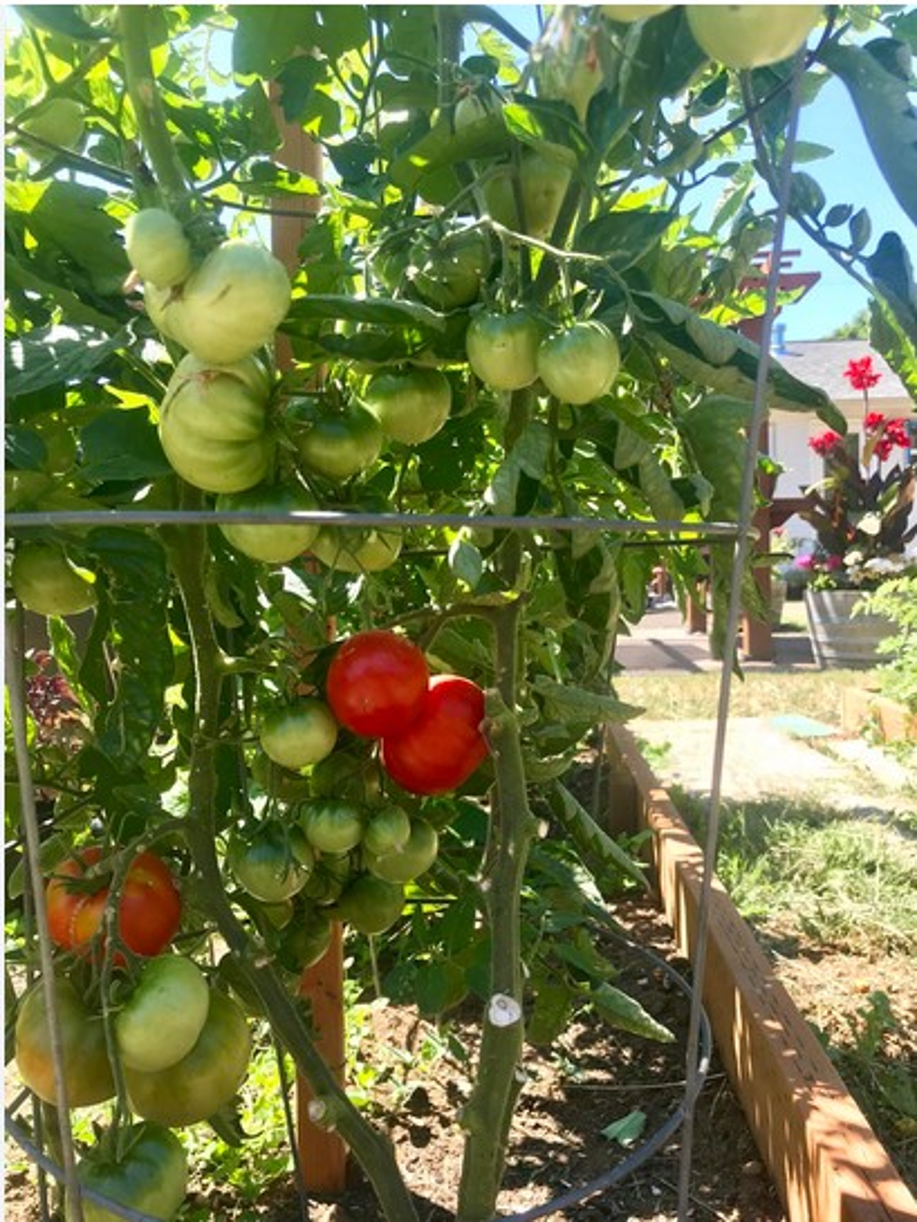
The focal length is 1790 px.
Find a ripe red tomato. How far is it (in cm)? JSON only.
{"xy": [135, 902], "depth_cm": 118.5}
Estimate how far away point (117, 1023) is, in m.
1.099
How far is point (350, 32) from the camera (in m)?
1.252
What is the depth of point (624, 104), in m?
1.006
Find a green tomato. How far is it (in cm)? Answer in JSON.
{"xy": [218, 424], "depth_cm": 104.5}
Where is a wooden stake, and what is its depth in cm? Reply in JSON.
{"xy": [317, 976], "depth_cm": 164.1}
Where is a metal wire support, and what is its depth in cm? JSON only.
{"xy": [732, 640], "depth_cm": 111.9}
